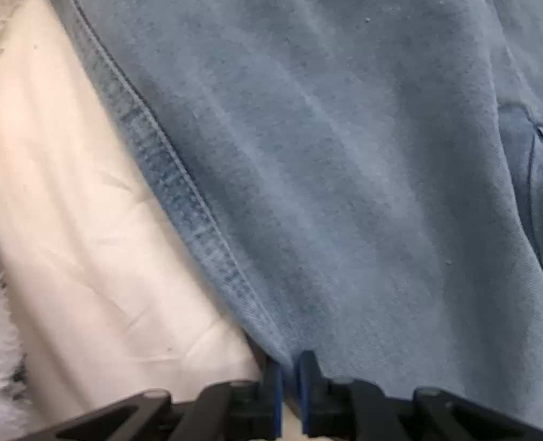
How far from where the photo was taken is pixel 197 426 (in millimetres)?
74

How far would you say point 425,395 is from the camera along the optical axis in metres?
0.084

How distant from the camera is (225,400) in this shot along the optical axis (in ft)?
0.289

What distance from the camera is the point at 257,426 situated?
0.088 meters

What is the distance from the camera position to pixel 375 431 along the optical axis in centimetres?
7.0
